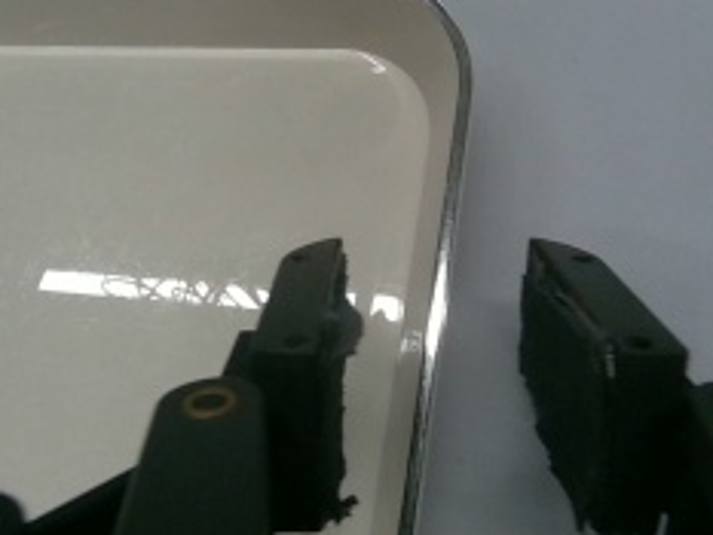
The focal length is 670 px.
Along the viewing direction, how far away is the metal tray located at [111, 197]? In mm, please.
About 148 mm.

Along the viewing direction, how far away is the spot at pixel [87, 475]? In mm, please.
About 123 mm.

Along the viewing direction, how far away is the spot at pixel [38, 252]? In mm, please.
About 147 mm.

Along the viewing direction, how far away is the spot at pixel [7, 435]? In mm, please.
About 134 mm.

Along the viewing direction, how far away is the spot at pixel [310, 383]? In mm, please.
About 70 mm.

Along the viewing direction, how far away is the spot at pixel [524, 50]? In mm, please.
About 140 mm.

